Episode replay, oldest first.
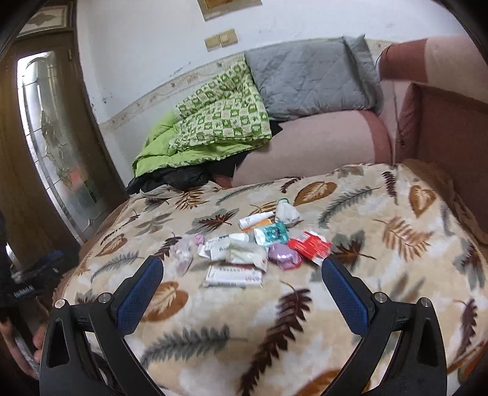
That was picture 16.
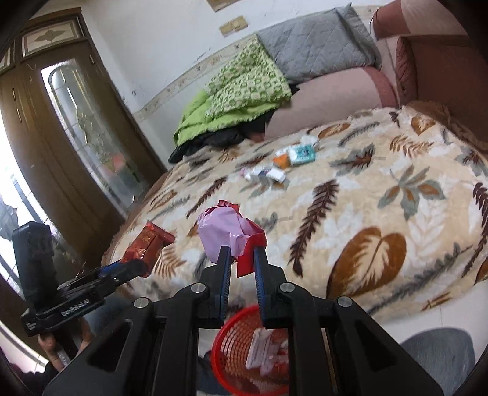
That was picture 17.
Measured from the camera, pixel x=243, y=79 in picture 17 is 82.0 centimeters away.
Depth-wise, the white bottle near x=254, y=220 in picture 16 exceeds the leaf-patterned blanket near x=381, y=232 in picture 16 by 15.6 centimeters.
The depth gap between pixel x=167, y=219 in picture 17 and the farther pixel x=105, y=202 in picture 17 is 38.9 centimeters.
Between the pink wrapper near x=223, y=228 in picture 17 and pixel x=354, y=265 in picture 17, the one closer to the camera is the pink wrapper near x=223, y=228 in picture 17.
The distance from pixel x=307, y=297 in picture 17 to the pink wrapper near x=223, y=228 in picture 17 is 7.6 centimeters.
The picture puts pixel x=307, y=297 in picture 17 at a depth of 6.6 centimeters.
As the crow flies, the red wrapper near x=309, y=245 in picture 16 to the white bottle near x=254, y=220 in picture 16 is 17.8 centimeters.
